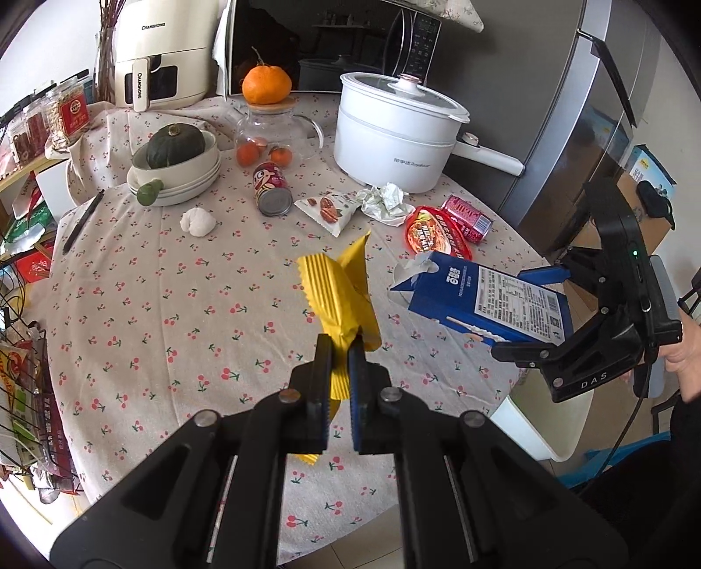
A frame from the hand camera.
Which sits further from the lens, the table at column 132, row 298 or the spot at column 256, row 155?

the spot at column 256, row 155

What depth would a depth sensor at the camera report for the spot at column 328, row 246? A rough figure will do.

358 mm

What's the depth to the spot at column 299, row 211? A rough figure will do.

396 mm

What is the distance between the camera and the spot at column 256, row 282? A rough figure will do.

301 mm

Is the spot at column 243, row 223 less than 770 mm away from where the picture was taken? (Y/N)

Y

